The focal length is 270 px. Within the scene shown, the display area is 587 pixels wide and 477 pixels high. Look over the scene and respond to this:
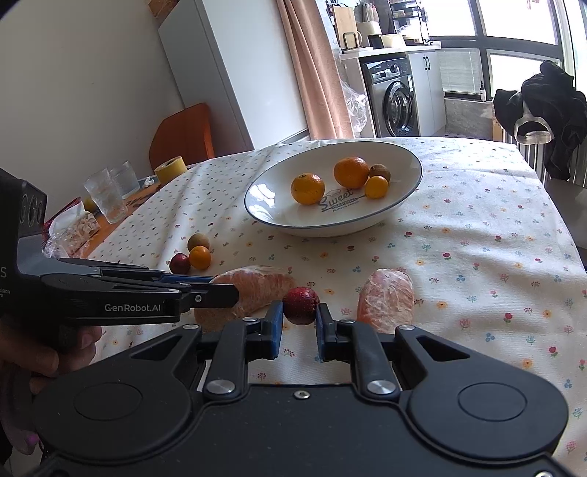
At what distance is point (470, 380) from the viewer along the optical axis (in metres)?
0.05

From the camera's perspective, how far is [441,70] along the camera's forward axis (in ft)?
6.76

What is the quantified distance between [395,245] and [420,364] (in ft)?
0.62

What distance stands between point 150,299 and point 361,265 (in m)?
0.17

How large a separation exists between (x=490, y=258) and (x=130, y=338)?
350 mm

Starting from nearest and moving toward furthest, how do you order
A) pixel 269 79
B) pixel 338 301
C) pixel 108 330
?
pixel 338 301 < pixel 108 330 < pixel 269 79

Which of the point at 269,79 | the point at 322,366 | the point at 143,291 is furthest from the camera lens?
the point at 269,79

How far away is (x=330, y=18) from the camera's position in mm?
1247

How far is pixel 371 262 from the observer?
234 millimetres

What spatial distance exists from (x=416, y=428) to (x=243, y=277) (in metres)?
0.17

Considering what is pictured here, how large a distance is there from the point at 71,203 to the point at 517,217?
1100 mm

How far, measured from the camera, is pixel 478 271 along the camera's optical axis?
0.613 ft

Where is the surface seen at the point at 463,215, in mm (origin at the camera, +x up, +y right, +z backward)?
(27, 164, -242)

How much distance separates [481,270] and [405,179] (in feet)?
0.45

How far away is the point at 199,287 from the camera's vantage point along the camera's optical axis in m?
0.17

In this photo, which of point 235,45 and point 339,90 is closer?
point 235,45

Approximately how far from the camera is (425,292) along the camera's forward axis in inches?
7.50

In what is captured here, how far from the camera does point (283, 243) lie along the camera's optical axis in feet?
0.94

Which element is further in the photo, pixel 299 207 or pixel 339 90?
pixel 339 90

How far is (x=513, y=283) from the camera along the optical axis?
6.48 inches

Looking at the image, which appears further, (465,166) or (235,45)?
(235,45)

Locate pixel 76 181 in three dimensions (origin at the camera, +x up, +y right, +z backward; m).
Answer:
(0.307, -1.131, -1.004)

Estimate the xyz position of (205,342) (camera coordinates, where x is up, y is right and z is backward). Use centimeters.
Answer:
(-3.4, -3.2, -8.3)
